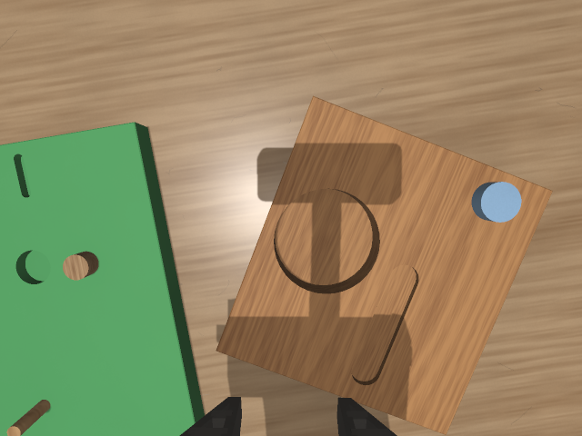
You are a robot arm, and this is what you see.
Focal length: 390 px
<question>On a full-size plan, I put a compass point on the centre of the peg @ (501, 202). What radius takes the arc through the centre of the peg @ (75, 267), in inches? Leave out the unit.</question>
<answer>8</answer>
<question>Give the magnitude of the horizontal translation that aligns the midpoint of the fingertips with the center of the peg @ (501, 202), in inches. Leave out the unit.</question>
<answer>5</answer>
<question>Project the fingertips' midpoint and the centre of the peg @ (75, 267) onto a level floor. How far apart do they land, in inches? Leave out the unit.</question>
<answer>4</answer>
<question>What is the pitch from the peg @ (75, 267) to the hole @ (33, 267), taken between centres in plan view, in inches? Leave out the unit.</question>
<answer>1</answer>
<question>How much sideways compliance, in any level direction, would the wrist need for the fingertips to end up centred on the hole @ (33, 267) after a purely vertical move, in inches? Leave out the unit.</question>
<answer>5</answer>
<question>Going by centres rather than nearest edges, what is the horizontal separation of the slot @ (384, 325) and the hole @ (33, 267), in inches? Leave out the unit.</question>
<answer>7</answer>
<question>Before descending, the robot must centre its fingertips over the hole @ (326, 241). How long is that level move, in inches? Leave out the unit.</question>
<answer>2</answer>
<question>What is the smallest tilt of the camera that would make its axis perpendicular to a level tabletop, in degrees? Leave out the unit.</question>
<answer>5</answer>
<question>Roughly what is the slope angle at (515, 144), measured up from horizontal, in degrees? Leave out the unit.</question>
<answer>0</answer>
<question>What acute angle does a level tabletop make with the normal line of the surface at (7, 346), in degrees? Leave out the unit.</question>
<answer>90</answer>
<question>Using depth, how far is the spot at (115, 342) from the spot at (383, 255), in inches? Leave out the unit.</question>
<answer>6</answer>
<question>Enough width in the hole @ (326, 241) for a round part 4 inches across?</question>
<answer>no</answer>
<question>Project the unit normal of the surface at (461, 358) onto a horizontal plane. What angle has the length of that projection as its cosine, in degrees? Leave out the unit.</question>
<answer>90</answer>
